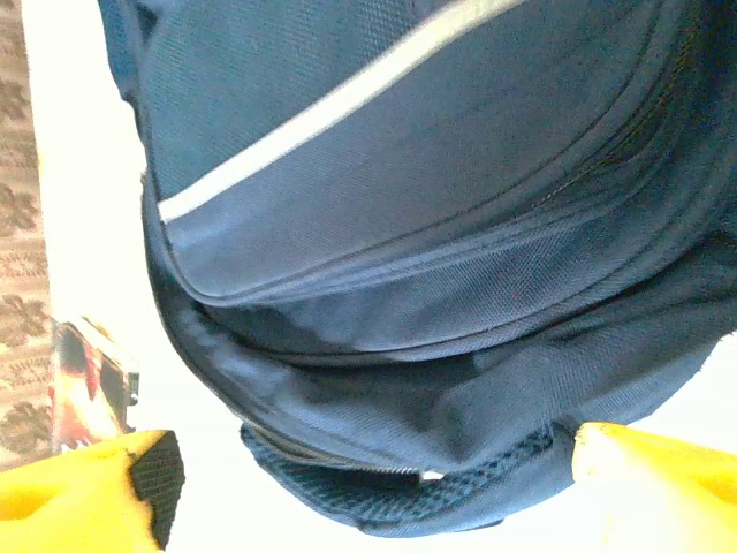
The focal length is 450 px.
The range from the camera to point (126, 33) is 26.3 centimeters.
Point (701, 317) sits 9.9 centimeters from the camera.
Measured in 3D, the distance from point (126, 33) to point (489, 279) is 26.4 centimeters.
